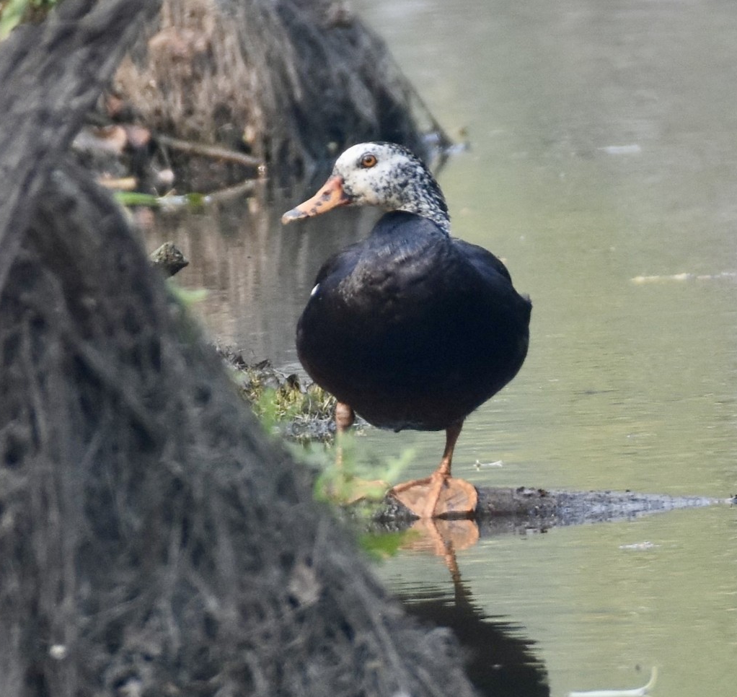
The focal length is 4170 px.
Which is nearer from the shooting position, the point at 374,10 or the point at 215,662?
the point at 215,662

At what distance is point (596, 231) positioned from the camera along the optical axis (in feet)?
76.8

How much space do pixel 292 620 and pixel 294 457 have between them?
64cm

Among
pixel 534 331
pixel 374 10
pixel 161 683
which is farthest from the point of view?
pixel 374 10

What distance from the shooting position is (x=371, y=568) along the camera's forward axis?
307 inches

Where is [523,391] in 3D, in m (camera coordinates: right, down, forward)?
(0.60, 0.17, 16.19)

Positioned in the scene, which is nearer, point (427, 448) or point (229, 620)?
point (229, 620)

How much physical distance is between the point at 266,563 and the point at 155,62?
21314 millimetres

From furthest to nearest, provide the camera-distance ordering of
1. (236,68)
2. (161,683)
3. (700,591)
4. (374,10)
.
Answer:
1. (374,10)
2. (236,68)
3. (700,591)
4. (161,683)

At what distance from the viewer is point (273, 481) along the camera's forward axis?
294 inches

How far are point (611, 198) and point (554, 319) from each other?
6733mm

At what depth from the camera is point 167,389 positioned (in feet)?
23.7

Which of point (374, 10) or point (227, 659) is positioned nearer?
point (227, 659)

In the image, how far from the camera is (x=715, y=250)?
21715mm

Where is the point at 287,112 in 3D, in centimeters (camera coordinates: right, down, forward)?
(-57, -165, 2917)

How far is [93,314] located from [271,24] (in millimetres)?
21388

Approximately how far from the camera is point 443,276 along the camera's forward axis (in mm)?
12500

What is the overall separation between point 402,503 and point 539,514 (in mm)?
626

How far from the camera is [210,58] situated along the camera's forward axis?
28.4m

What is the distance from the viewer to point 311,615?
729cm

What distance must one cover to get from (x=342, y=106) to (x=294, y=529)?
22795 mm

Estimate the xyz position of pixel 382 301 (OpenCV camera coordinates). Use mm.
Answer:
(42, -142, 12523)

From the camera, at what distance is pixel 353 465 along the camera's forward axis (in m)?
8.03
